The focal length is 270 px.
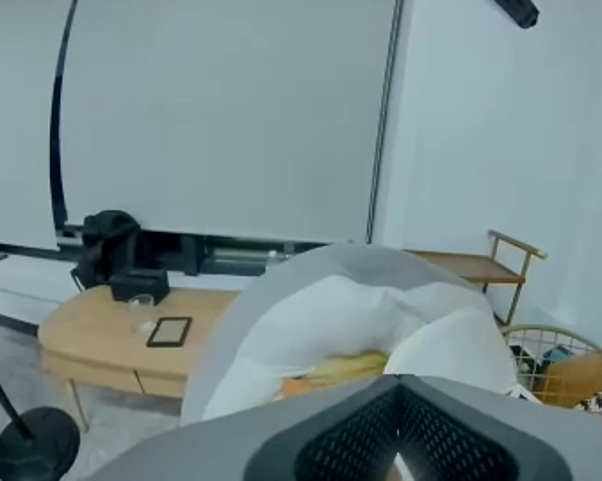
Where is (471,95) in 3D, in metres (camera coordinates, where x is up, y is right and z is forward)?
(0.637, 0.678, 0.896)

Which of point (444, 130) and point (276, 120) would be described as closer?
point (444, 130)

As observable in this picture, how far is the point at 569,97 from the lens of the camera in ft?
2.605

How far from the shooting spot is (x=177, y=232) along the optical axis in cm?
137.1

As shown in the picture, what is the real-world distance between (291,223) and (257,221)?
0.159 meters

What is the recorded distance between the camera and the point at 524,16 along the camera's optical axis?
0.732 m

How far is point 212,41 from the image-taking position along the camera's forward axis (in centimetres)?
110.8

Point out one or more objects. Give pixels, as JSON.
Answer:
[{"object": "chair cushion", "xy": [342, 319]}]

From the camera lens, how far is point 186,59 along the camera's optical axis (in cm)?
114.3

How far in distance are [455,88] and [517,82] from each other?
1.098ft

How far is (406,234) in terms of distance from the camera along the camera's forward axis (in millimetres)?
1095

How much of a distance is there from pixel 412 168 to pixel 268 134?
25.66 inches

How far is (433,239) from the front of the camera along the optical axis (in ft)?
3.569

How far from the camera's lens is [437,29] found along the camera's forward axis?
842 millimetres

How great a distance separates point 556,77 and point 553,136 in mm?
311

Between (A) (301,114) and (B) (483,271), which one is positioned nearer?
(B) (483,271)

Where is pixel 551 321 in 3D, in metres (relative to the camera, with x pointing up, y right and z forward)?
(-0.522, 1.461, 1.117)
